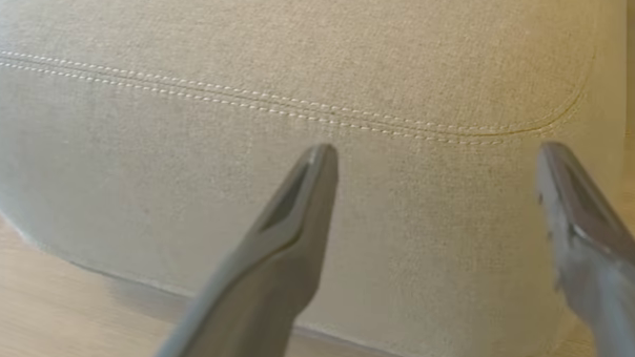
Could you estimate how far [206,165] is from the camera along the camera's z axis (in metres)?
0.369

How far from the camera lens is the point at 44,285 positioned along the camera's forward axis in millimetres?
719

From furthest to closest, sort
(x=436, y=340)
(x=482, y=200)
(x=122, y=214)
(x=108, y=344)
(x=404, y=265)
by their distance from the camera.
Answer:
(x=108, y=344) > (x=122, y=214) > (x=436, y=340) > (x=404, y=265) > (x=482, y=200)

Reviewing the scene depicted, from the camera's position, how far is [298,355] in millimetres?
586

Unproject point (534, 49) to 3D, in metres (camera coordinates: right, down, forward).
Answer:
(0.135, -0.080, 0.304)

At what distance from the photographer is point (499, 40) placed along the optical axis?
309mm

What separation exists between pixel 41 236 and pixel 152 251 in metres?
0.143

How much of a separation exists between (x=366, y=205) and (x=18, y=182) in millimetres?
314

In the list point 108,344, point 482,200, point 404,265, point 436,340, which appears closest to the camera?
point 482,200

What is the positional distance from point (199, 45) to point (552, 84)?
23.1 cm

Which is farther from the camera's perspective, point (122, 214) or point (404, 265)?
point (122, 214)

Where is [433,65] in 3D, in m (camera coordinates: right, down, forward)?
(0.068, -0.068, 0.305)

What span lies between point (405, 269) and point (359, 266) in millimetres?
33

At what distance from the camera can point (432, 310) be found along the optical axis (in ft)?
1.208

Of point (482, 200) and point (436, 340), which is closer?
point (482, 200)

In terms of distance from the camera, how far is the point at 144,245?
474 millimetres

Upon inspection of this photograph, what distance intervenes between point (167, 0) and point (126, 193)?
14.4 cm

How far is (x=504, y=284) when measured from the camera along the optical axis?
32.9 centimetres

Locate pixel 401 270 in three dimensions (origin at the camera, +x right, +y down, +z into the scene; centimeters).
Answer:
(5.4, 6.0, 34.9)

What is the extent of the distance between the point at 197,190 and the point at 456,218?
7.11 inches

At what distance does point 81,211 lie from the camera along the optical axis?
0.478m

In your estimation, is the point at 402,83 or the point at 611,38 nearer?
the point at 402,83

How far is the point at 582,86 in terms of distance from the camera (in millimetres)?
303
